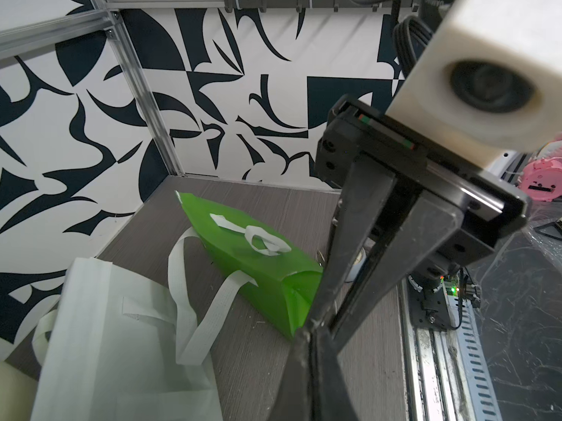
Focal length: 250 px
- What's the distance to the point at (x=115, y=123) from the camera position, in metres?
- Maybe 0.719m.
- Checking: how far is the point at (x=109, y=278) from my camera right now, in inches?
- Looks like 13.4in.
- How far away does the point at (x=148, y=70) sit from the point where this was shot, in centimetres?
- Its depth is about 73.1cm.
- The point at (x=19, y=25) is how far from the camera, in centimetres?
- 50.7cm, roughly.
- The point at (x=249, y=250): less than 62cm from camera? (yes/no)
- yes
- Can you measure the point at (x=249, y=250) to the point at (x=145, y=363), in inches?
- They're about 6.2in apart.
